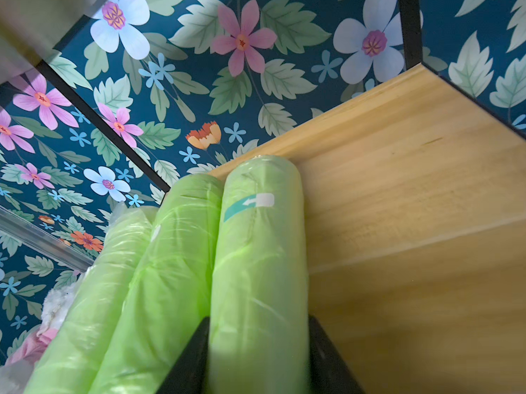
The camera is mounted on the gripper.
What's the approach-axis offset to the light green roll @ (67, 368) from the fingertips? Use cm. -> 0.6 centimeters
in my own camera frame should I move up or down so I'm pointing straight at the light green roll @ (67, 368) -> down
sideways move needed to align with the light green roll @ (67, 368)? Use cm. -> left: 9.4 centimeters
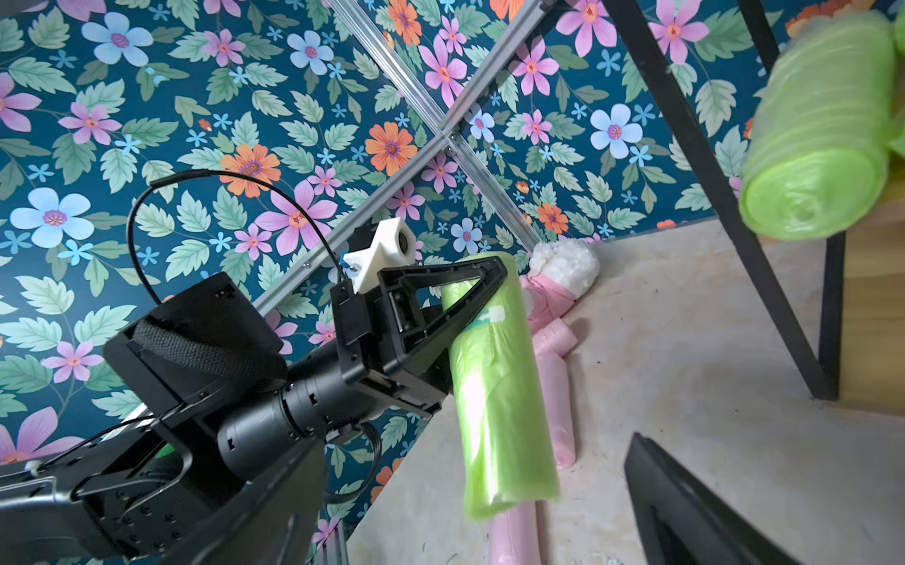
What's the approach-axis offset to the light green roll @ (507, 448) from the fingertips? Use cm. -> 3.0 centimeters
in my own camera frame should I move up or down so I'm pointing straight at the pink roll @ (514, 526) -> down
sideways move needed to align with the light green roll @ (507, 448)? Use cm. -> right: 1.7 centimeters
